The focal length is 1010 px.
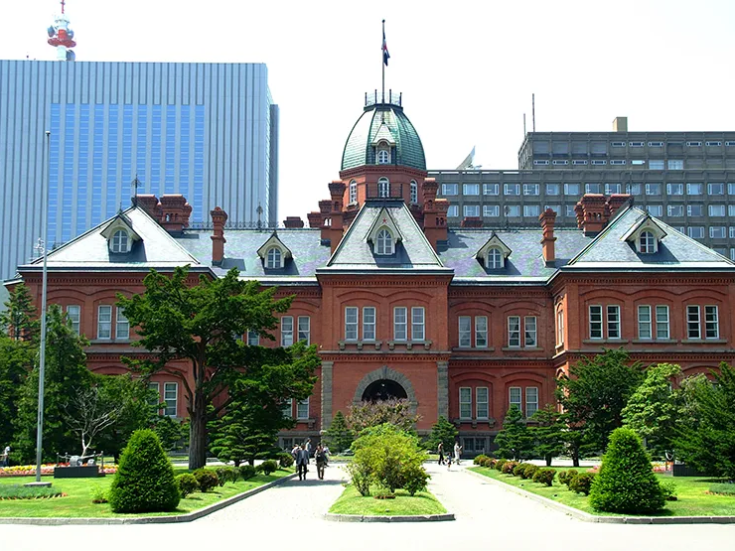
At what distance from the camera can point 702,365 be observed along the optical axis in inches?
2153

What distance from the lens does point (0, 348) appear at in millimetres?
45821

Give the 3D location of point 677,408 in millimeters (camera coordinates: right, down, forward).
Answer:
(11803, 5061, 38107)

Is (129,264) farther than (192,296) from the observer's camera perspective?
Yes

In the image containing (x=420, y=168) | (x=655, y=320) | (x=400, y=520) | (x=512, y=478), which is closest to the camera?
(x=400, y=520)

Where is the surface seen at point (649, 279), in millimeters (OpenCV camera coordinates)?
(15481, 218, 55129)

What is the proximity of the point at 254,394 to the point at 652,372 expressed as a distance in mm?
15621

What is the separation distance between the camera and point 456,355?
59.4 metres

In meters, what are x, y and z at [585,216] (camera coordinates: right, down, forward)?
(14.12, -3.80, 65.03)

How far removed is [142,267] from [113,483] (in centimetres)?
3232

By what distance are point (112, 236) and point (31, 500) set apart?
31429 millimetres

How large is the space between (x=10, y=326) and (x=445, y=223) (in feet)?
91.3

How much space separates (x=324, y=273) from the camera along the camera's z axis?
55905 millimetres

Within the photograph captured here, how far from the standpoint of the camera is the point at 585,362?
4839 cm

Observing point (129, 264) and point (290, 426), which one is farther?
point (129, 264)

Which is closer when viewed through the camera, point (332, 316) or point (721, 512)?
point (721, 512)

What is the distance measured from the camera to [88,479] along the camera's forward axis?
117ft

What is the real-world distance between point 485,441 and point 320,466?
2117cm

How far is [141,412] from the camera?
4085 cm

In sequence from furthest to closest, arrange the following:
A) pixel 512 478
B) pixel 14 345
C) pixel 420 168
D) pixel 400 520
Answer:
pixel 420 168, pixel 14 345, pixel 512 478, pixel 400 520

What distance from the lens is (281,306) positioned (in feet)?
134

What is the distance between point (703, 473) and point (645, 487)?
39.7 ft

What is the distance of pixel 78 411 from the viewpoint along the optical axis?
39.8m
